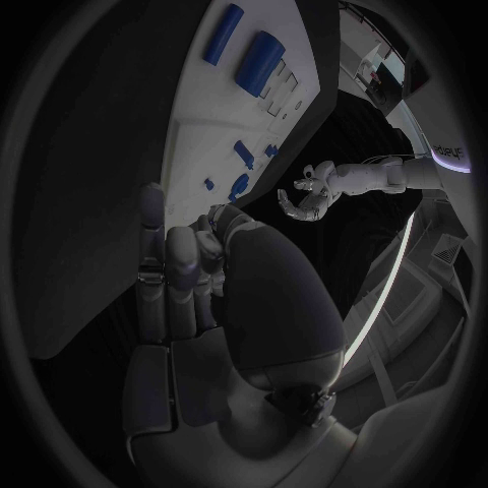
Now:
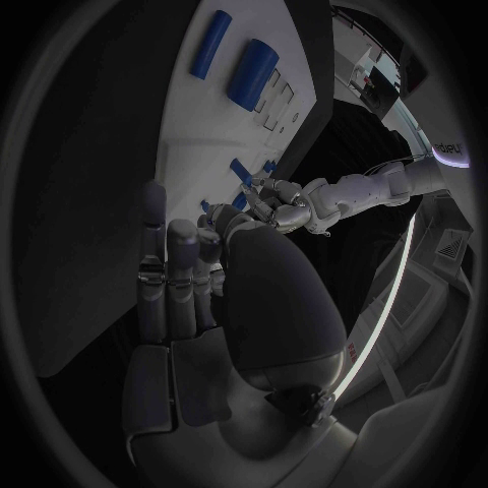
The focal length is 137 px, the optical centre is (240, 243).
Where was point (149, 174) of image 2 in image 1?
[159, 150]
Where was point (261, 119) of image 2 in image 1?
[265, 105]
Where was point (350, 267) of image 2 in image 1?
[346, 257]
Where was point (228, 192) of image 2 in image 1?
[231, 173]
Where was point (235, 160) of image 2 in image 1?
[239, 142]
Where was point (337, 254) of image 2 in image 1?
[333, 243]
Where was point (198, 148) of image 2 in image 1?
[206, 129]
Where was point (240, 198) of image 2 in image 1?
[242, 179]
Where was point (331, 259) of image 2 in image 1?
[328, 248]
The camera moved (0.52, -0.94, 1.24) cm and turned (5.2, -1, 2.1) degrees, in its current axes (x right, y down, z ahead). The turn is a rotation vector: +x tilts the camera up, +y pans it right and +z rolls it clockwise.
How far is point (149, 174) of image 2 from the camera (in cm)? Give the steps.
In image 1: (159, 150)
Lens distortion: too large to triangulate
Estimated depth ≈ 12.0 cm
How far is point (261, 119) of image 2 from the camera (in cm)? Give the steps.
In image 1: (265, 105)
Lens distortion: too large to triangulate
Estimated depth ≈ 17.0 cm
